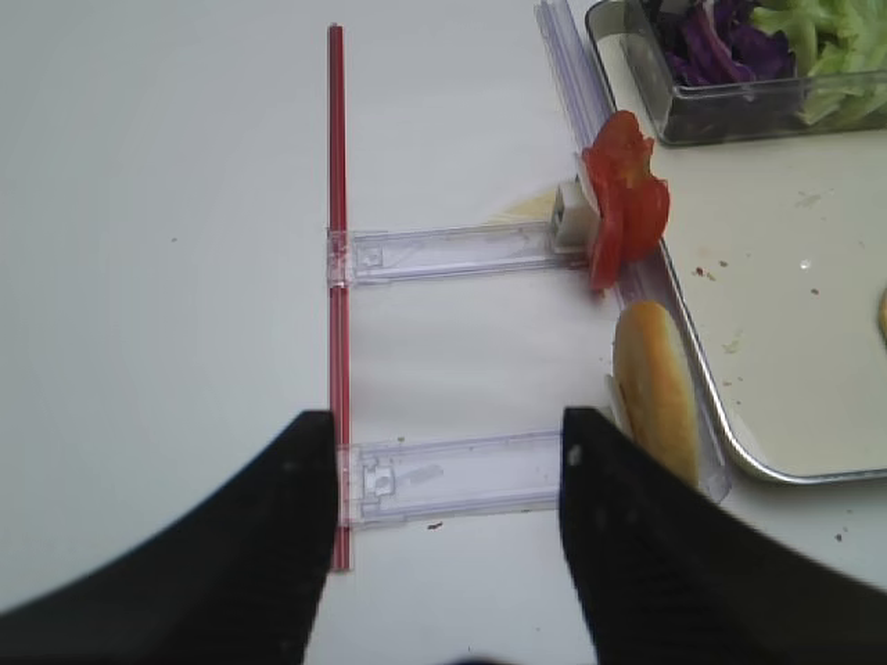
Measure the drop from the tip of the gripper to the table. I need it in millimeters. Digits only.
211
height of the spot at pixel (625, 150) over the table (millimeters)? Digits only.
47
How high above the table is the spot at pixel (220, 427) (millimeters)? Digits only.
0
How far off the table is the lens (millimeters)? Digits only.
328
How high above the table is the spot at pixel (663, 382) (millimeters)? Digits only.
98
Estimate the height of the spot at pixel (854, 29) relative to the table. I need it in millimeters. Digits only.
41
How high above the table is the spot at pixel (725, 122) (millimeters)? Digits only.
18
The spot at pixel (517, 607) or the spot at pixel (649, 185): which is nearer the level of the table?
spot at pixel (517, 607)
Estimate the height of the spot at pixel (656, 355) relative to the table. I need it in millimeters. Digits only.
97
